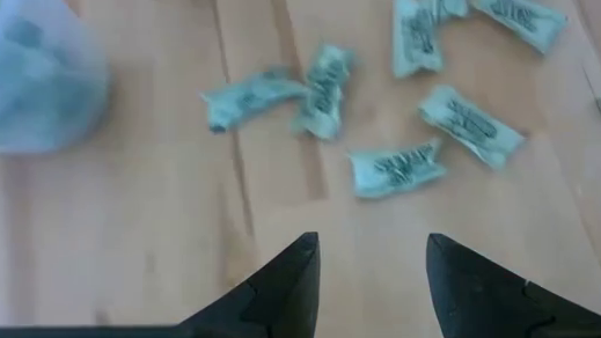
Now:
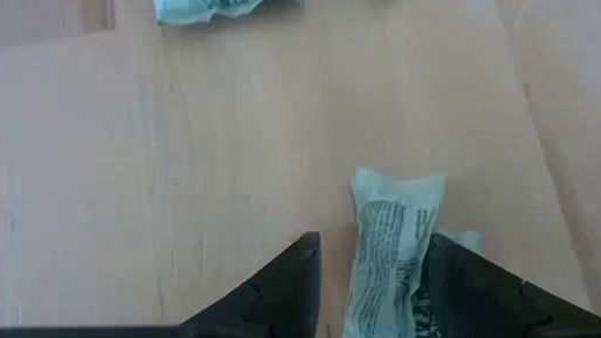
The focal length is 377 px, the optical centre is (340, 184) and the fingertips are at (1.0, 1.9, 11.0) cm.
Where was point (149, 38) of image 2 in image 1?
[350, 203]
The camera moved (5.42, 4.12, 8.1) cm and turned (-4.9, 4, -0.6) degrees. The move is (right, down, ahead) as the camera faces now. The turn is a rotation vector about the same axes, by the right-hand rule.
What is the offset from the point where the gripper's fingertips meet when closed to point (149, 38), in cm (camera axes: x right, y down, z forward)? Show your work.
In image 1: (350, 203)
Lens distortion: small
Corrected for the turn = (350, 203) rotated by (4.9, -4, 0.6) degrees = (324, 171)
Parallax in x = 324 - 149 = 175 px
Pixels from centre = 324 - 340 = -16 px
Depth = (focal length · move right - pixels from centre · move ahead) / parallax = (377 · 5.42 - (-16) · 8.1) / 175 = (2043.34 - (-129.6)) / 175 = 2172.94 / 175 = 12.4 cm
Right of the camera = (x - centre x) · depth / focal length = (149 - 340) · 12.4 / 377 = -6.3 cm
Down from the camera = (y - centre y) · depth / focal length = (38 - 184) · 12.4 / 377 = -4.8 cm
Offset = (right, down, depth) - fingertips = (-6.3, -4.8, 12.4) - (1.0, 1.9, 11.0) = (-7.3, -6.7, 1.4) cm
Would the fingertips close on that exact spot? no
